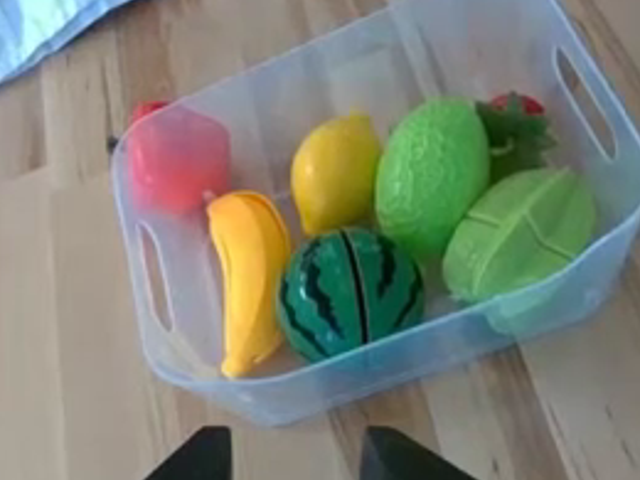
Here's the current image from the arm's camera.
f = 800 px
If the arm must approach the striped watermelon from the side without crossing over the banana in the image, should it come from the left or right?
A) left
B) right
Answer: B
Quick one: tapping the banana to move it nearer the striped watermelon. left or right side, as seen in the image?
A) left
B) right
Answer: A
